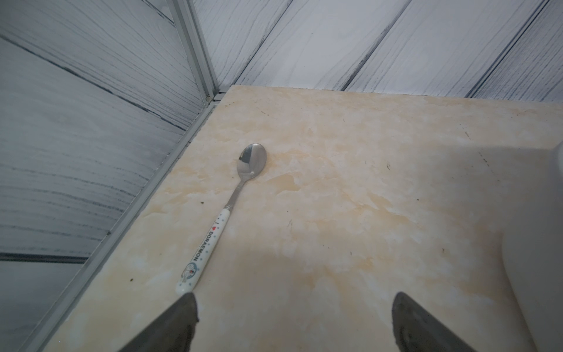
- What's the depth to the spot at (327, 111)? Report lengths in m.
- roughly 0.328m
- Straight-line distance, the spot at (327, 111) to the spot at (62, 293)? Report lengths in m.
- roughly 0.400m
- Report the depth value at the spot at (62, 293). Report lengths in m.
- roughly 0.213m
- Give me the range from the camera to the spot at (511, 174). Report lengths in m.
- roughly 0.237m
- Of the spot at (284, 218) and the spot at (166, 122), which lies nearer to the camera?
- the spot at (284, 218)
